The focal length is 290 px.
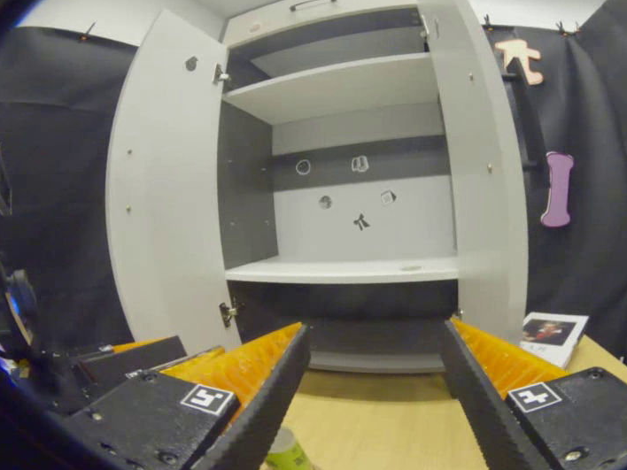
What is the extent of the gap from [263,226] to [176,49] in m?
0.557

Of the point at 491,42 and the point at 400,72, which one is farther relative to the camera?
the point at 491,42

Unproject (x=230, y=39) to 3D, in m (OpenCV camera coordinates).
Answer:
(-0.235, -0.526, 0.517)

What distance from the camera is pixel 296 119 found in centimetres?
76.3

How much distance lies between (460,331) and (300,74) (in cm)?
57.1

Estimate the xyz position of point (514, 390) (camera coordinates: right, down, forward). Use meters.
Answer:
(0.062, 0.062, 0.063)

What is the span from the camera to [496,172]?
0.179 m

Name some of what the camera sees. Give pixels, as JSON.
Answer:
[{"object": "bottle", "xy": [290, 458]}]

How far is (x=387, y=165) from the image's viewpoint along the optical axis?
704 mm

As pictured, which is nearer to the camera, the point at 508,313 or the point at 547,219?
the point at 508,313

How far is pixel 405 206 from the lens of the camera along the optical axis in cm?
70.1

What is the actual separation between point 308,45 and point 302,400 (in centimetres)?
94.0

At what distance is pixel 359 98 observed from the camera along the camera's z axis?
621mm

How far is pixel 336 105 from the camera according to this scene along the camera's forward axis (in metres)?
0.670

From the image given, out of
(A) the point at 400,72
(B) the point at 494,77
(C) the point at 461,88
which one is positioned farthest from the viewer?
(A) the point at 400,72

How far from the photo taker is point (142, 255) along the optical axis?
395 millimetres

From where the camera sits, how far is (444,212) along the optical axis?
66.3cm

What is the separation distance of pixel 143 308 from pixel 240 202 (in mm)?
380
